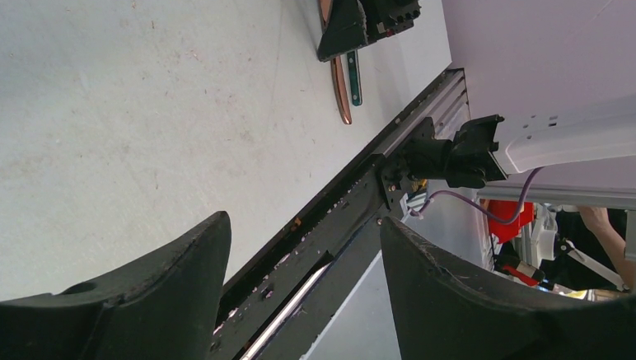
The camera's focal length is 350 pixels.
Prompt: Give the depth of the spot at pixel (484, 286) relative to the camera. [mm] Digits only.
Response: 76

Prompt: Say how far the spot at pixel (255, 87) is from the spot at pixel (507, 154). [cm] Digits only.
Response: 32.1

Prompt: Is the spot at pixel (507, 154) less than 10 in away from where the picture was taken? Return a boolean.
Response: False

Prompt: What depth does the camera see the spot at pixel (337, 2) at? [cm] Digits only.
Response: 35.7

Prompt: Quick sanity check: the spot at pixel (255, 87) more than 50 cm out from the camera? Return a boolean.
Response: False

